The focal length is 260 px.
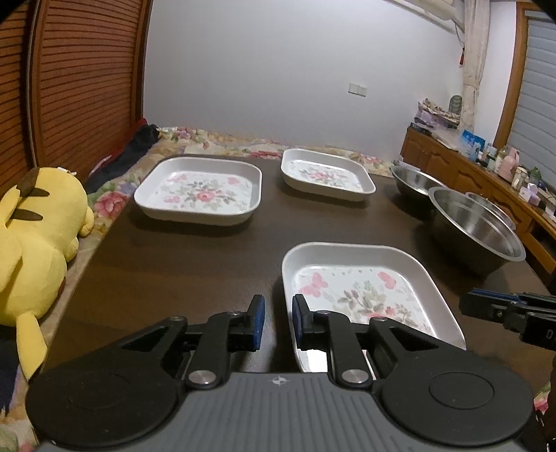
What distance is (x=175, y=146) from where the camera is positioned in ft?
3.52

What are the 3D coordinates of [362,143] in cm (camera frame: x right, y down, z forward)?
(73.1, -89.9, 213.7)

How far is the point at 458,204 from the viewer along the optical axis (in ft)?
1.13

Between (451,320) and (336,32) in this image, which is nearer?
(451,320)

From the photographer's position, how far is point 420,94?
1.83 meters

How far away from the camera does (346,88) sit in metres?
1.83

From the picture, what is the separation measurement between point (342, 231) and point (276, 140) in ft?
6.46

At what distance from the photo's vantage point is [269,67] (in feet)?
5.53

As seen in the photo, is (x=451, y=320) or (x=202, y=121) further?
(x=202, y=121)

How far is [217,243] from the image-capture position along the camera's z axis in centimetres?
25.1

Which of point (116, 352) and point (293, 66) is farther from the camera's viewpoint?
point (293, 66)

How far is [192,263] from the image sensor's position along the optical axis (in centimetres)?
22.4

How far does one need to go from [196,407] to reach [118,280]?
187 mm

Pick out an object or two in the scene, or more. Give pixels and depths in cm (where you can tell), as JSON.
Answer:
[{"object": "dark brown table", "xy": [191, 264], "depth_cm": 22.3}, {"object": "yellow plush toy", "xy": [35, 236]}, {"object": "wooden cabinet", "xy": [469, 167], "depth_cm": 132.2}]

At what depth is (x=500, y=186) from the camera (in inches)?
42.05

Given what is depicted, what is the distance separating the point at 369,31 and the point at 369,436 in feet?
7.89

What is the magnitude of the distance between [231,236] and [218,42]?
202.8 cm

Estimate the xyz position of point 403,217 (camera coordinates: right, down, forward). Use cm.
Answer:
(18.8, -4.1, 36.7)
